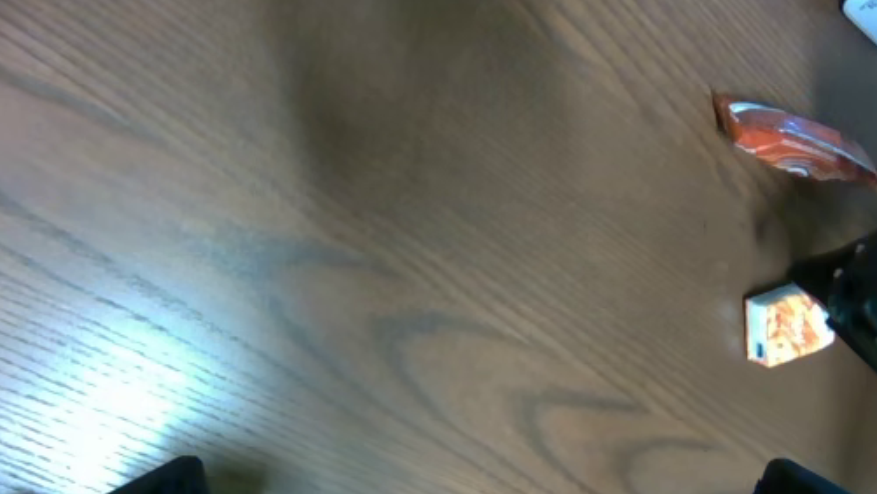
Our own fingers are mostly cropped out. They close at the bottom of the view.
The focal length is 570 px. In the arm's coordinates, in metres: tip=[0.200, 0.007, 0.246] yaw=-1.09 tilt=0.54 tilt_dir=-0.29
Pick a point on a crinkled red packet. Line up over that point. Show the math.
Crinkled red packet: pixel (804, 148)
Spot straight below the gripper: (307, 312)
Gap right in the picture ≈ 0.367 m
Gap up in the picture ≈ 0.117 m
Picture right, in the arm's axes = (cos(yaw), sin(yaw)) = (cos(-1.09), sin(-1.09)) = (0.462, -0.887)
Picture up, in the arm's axes = (-sin(yaw), cos(yaw)) = (0.887, 0.462)
Move = gap right × picture right + gap up × picture up = 0.367 × (0.462, -0.887) + 0.117 × (0.887, 0.462) = (0.273, -0.271) m
New position = tip + move = (0.200, 0.007) + (0.273, -0.271) = (0.473, -0.264) m
Length of the move = √(0.273² + (-0.271)²) = 0.385 m
Lined up to begin with (within 0.02 m)? 0.385 ≥ 0.02, so no
